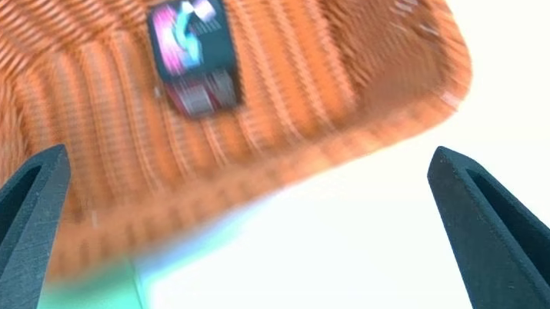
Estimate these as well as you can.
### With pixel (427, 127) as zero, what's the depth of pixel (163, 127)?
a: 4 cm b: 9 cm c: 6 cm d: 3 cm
b

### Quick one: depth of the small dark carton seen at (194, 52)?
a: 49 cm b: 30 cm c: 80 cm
b

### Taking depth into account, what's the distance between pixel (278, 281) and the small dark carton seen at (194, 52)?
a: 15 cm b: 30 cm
a

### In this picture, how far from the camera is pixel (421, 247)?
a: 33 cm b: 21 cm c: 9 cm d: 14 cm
a

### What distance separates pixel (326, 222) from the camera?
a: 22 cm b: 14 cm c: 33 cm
c

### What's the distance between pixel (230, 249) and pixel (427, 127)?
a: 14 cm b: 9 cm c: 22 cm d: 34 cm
a

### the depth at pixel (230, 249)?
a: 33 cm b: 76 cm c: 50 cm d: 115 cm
a

